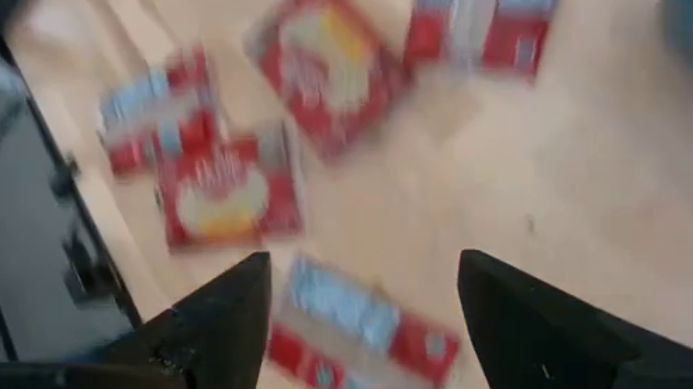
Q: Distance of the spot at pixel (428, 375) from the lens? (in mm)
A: 359 millimetres
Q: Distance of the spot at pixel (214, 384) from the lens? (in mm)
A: 65 millimetres
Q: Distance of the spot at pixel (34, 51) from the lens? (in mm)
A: 605 millimetres
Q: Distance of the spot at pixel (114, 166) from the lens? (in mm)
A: 512 millimetres
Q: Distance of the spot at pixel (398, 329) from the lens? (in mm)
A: 370 millimetres
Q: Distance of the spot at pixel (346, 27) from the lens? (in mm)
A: 399 millimetres
